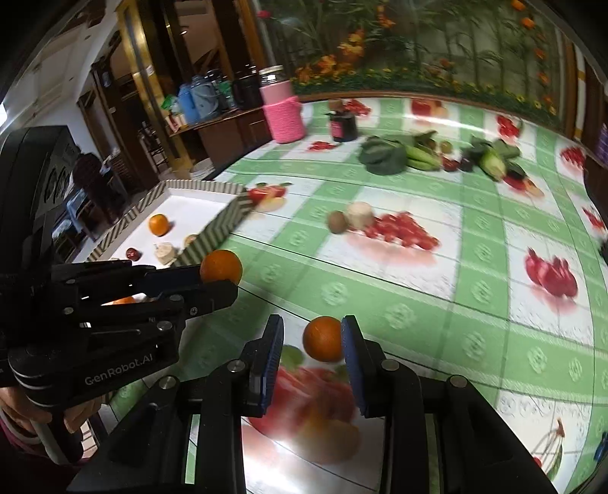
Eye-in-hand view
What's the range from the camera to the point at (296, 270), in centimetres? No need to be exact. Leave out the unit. 23
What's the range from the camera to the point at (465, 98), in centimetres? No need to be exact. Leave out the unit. 75
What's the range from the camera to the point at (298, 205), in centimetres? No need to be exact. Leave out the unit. 30
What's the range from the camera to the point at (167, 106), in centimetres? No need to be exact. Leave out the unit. 134
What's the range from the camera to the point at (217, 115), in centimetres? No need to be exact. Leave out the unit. 131
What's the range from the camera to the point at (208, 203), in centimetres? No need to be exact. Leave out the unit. 34
